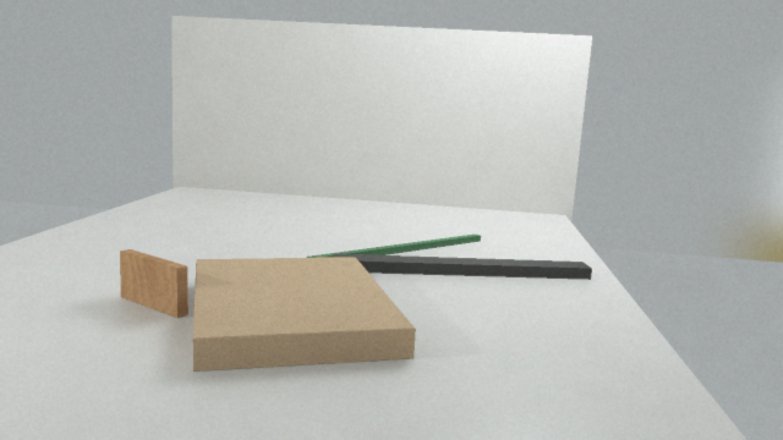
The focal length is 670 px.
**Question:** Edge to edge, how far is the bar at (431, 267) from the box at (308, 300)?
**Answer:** 0.027 m

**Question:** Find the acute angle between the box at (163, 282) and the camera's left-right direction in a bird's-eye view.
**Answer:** 35 deg

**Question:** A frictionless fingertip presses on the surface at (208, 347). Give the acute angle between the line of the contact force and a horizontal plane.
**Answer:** 0 deg

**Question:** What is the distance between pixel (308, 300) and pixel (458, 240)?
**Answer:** 0.383 m

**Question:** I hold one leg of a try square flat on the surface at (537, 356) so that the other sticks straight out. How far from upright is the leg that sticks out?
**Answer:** 0 deg

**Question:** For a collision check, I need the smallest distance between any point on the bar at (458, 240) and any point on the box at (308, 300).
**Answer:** 0.057 m

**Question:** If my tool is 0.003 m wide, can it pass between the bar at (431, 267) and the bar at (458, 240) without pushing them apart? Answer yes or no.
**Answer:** yes

